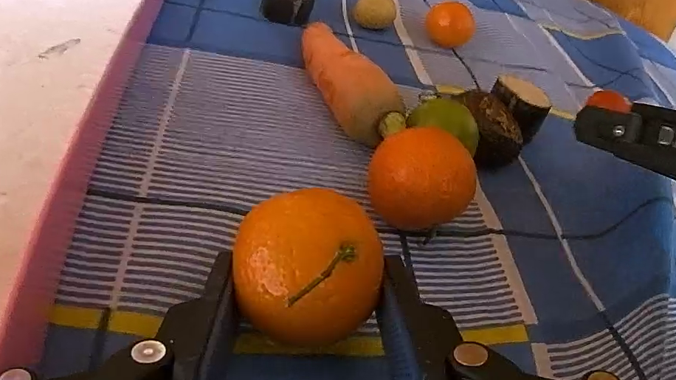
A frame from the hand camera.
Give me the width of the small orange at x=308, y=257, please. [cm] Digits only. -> 3.6
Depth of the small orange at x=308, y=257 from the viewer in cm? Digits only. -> 9.9
